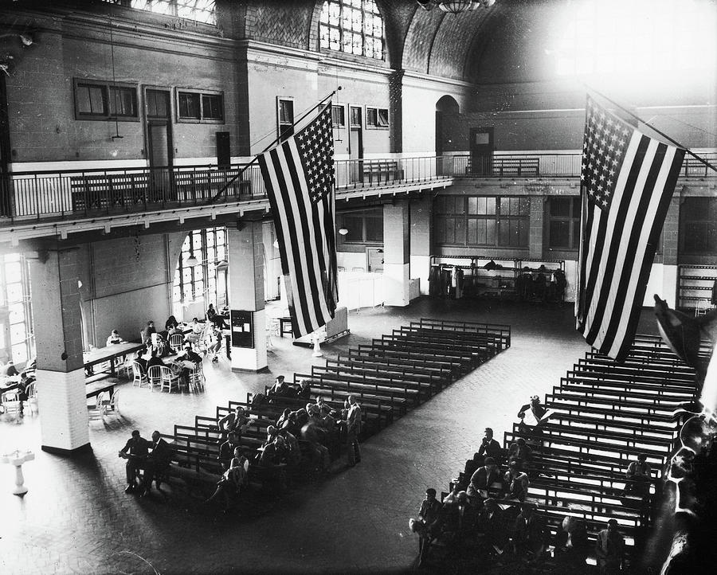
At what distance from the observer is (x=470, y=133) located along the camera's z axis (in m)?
39.5

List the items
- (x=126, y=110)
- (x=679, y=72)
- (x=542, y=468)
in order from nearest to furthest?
(x=542, y=468) → (x=126, y=110) → (x=679, y=72)

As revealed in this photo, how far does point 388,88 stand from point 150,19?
14706 mm

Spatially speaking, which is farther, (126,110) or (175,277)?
(175,277)

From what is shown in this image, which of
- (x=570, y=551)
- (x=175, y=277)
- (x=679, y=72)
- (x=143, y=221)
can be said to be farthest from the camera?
(x=679, y=72)

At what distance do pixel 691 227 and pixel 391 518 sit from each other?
78.7 ft

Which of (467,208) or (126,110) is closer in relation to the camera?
(126,110)

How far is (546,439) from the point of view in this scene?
49.4 ft

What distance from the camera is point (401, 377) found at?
21.2m

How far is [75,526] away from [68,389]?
4365 mm

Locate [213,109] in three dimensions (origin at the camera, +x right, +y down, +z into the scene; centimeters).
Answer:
(-442, -544, 2355)

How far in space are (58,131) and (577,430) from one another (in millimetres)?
13514

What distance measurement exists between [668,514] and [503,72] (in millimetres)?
31176

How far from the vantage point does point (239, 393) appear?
21.8m

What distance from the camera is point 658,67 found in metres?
35.9

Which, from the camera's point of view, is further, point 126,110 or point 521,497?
point 126,110

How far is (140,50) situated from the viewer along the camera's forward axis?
20594 millimetres

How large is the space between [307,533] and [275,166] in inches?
250

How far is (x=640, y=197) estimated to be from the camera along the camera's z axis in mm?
11398

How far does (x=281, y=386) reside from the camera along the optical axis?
1881cm

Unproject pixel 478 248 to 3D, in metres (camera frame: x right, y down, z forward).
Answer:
(5.72, -1.88, 36.78)

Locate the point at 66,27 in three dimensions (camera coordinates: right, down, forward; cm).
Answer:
(-689, -614, 1817)

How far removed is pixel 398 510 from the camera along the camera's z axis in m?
14.0
